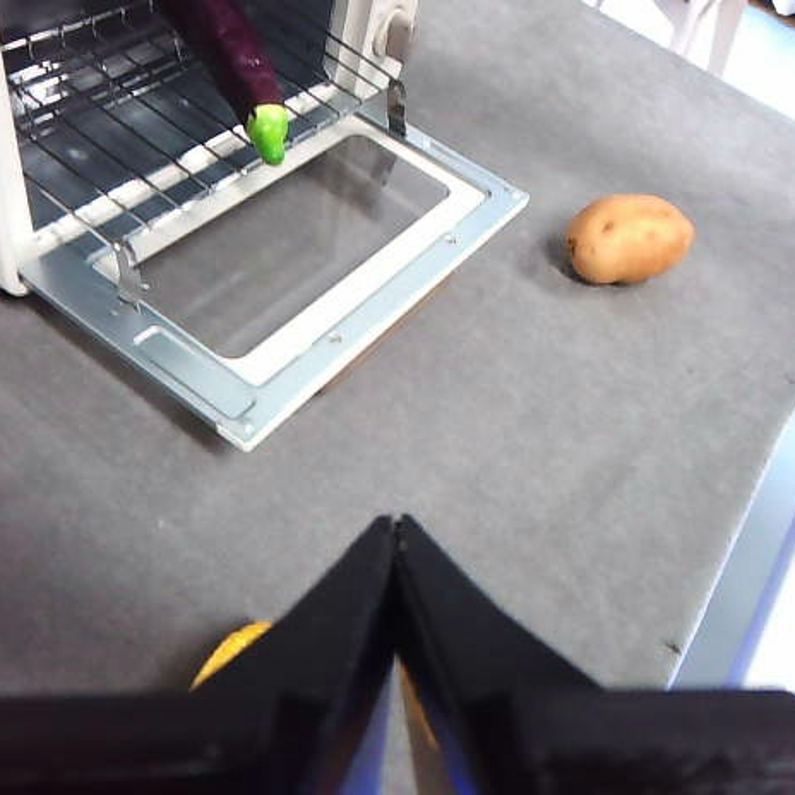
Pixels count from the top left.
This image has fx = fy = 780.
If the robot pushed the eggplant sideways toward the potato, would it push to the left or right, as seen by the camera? Right.
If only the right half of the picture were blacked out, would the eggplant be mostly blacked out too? No.
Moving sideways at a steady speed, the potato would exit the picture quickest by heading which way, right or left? Right.
